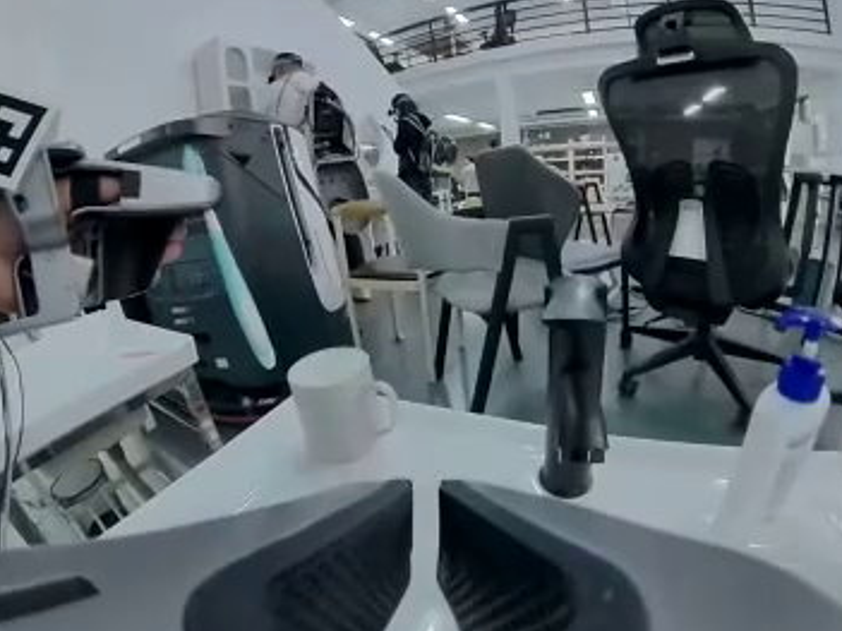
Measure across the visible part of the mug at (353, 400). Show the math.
Actual size ~ 9.8 cm
Edges: (300, 415), (393, 390)
Size in pixels = sqrt((393 - 300)**2 + (415 - 390)**2) = 96 px
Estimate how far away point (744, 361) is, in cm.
113.5
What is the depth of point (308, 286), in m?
1.308
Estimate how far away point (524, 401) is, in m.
1.165
